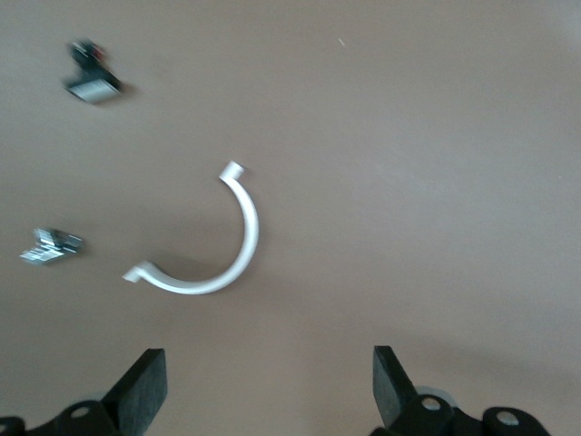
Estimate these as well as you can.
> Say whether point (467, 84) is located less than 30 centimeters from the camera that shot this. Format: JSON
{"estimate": false}
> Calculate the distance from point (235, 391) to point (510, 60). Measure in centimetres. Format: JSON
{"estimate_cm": 54.6}
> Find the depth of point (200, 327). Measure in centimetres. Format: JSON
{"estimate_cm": 45.4}
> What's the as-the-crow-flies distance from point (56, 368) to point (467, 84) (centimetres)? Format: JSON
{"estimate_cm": 63.6}
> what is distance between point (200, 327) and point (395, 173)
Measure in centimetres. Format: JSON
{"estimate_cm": 31.7}
